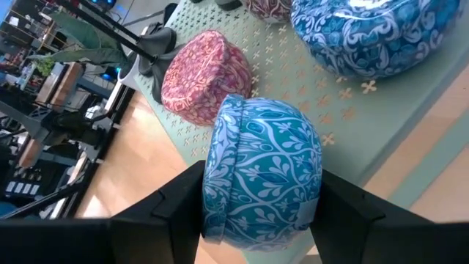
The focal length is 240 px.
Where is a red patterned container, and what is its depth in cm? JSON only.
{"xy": [206, 85], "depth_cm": 13.7}
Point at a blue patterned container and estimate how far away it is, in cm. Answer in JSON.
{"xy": [371, 31], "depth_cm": 8.1}
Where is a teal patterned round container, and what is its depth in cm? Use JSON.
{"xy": [261, 174], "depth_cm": 7.5}
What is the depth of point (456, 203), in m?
0.18
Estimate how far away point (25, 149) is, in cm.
158.1
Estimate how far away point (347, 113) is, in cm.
11.4
